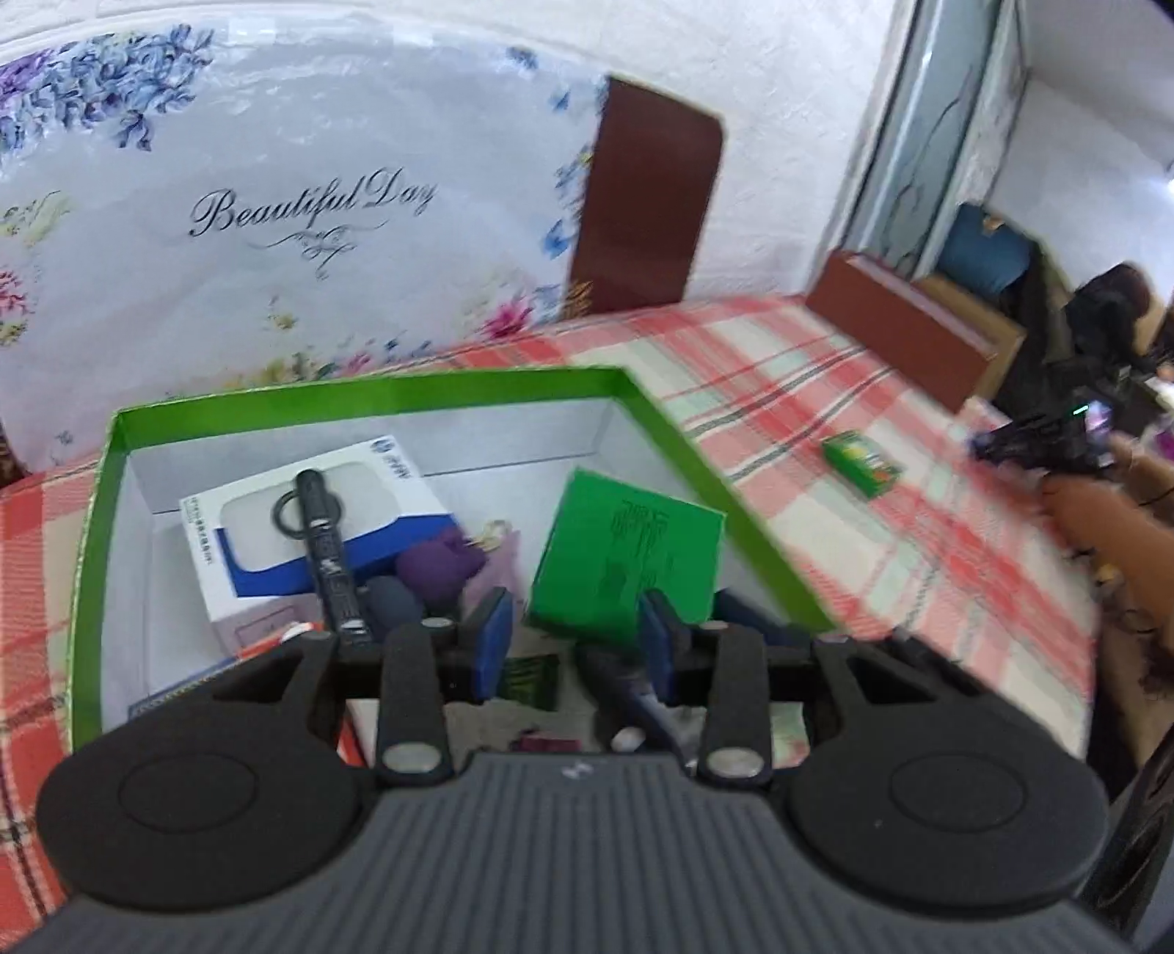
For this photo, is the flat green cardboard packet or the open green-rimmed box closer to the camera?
flat green cardboard packet
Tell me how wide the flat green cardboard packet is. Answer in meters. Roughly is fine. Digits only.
0.06
